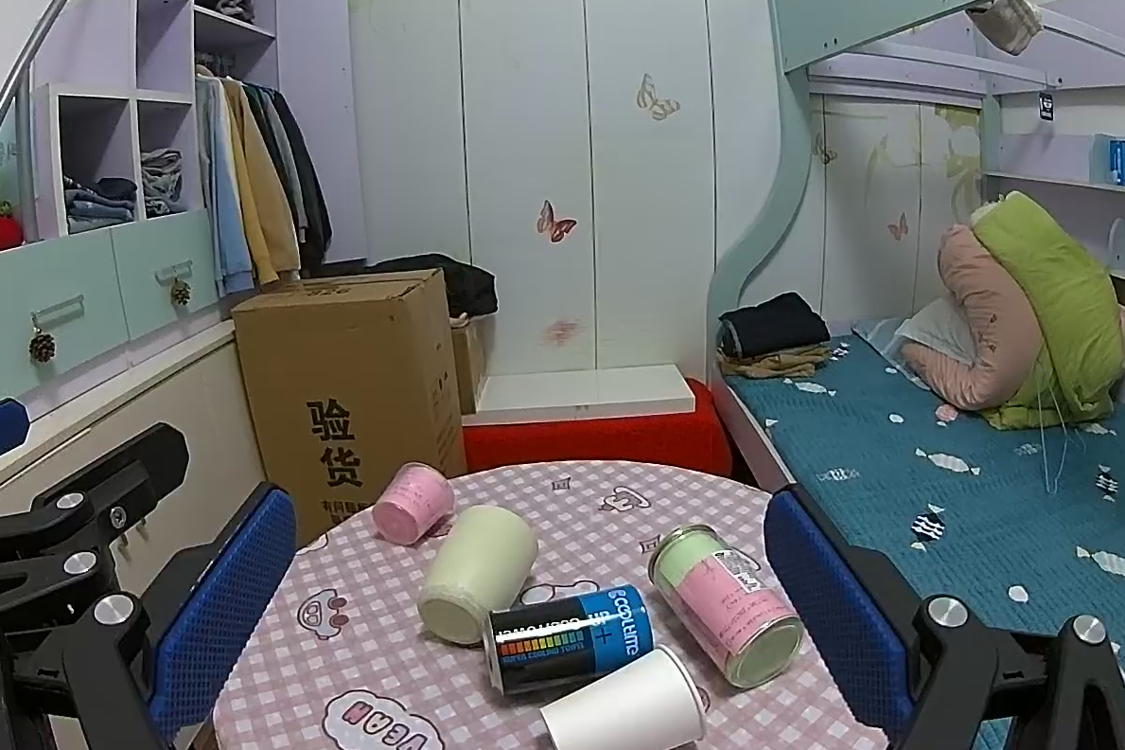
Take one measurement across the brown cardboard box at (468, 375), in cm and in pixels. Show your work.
Actual span ≈ 26.2 cm
Edge pixels: (466, 321), (471, 413)
Span in the image = √((471 − 466)² + (413 − 321)²) = 92 px
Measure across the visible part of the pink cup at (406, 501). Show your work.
Actual span ≈ 6.1 cm
Edge pixels: (387, 488), (436, 523)
Span in the image = √((436 − 387)² + (523 − 488)²) = 60 px
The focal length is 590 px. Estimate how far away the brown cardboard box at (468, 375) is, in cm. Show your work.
Depth = focal length × actual span / span in the image = 590 × 26.2 / 92 = 168.0 cm
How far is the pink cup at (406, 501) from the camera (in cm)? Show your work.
Depth = focal length × actual span / span in the image = 590 × 6.1 / 60 = 60.0 cm
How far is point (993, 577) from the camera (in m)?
0.660
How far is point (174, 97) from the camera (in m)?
1.144
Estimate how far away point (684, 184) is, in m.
1.792
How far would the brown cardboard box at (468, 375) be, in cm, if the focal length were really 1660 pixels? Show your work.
Depth = focal length × actual span / span in the image = 1660 × 26.2 / 92 = 472.7 cm
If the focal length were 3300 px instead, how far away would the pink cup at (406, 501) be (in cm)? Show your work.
Depth = focal length × actual span / span in the image = 3300 × 6.1 / 60 = 335.5 cm
